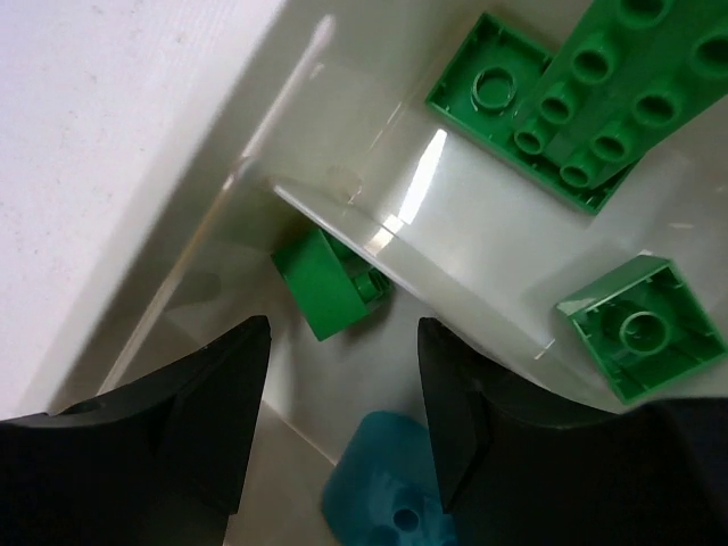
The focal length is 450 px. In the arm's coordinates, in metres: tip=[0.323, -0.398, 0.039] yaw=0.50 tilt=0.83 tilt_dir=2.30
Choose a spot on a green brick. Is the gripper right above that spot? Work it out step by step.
Green brick: at (496, 68)
Spot straight below the gripper: (349, 327)
Gap right in the picture ≈ 0.046 m
Gap up in the picture ≈ 0.081 m
Picture right, in the arm's axes = (cos(yaw), sin(yaw)) = (cos(0.50), sin(0.50)) = (0.878, 0.479)
Picture up, in the arm's axes = (-sin(yaw), cos(yaw)) = (-0.479, 0.878)
Move = gap right × picture right + gap up × picture up = 0.046 × (0.878, 0.479) + 0.081 × (-0.479, 0.878) = (0.002, 0.093) m
Goal = tip + move = (0.323, -0.398) + (0.002, 0.093) = (0.325, -0.305) m
Distance to move = √(0.002² + 0.093²) = 0.093 m
Lined up (within 0.02 m)? 0.093 ≥ 0.02, so no
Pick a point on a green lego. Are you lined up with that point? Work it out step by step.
Green lego: at (638, 317)
Spot straight below the gripper: (349, 327)
Gap right in the picture ≈ 0.088 m
Gap up in the picture ≈ 0.005 m
Picture right, in the arm's axes = (cos(yaw), sin(yaw)) = (cos(0.50), sin(0.50)) = (0.878, 0.479)
Picture up, in the arm's axes = (-sin(yaw), cos(yaw)) = (-0.479, 0.878)
Move = gap right × picture right + gap up × picture up = 0.088 × (0.878, 0.479) + 0.005 × (-0.479, 0.878) = (0.075, 0.047) m
Goal = tip + move = (0.323, -0.398) + (0.075, 0.047) = (0.398, -0.351) m
Distance to move = √(0.075² + 0.047²) = 0.089 m
Lined up (within 0.02 m)? 0.089 ≥ 0.02, so no
